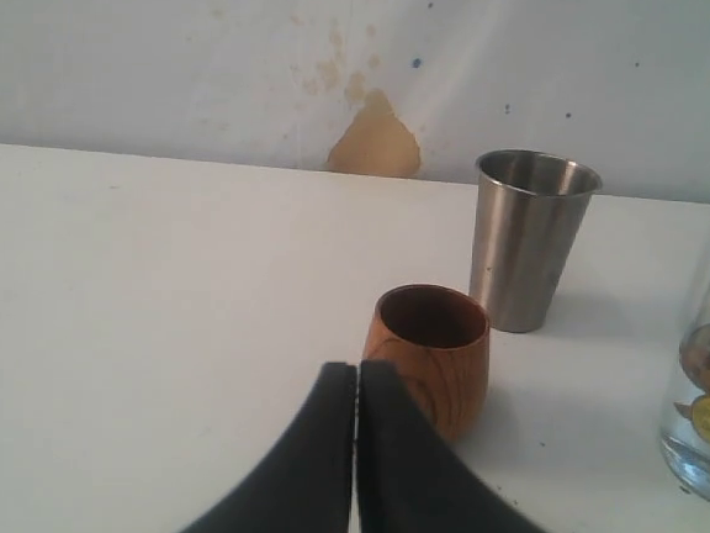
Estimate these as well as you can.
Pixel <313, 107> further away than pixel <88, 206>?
Yes.
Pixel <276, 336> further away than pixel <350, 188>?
No.
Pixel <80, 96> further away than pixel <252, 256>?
Yes.
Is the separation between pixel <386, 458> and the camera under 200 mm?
Yes.
